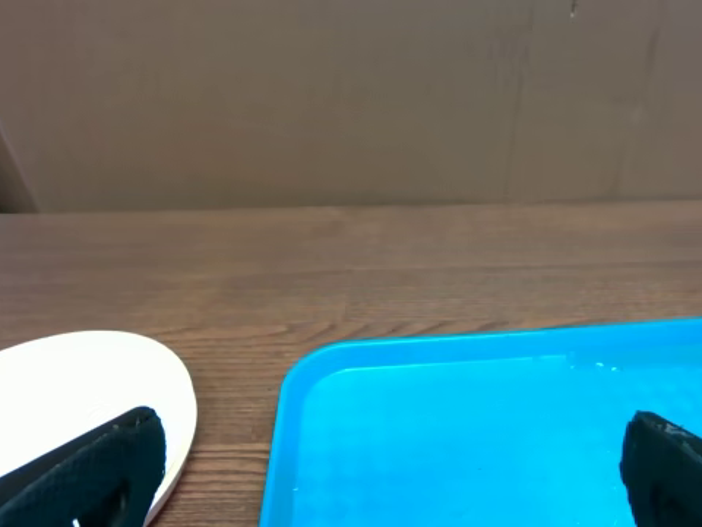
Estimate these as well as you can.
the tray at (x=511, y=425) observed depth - 291 mm
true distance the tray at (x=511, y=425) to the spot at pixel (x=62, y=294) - 418 mm
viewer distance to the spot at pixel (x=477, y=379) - 329 mm
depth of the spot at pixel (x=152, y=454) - 95 mm
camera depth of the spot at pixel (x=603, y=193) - 589 mm
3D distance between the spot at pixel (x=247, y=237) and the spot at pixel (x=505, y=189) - 323 mm
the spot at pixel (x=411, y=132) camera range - 562 mm
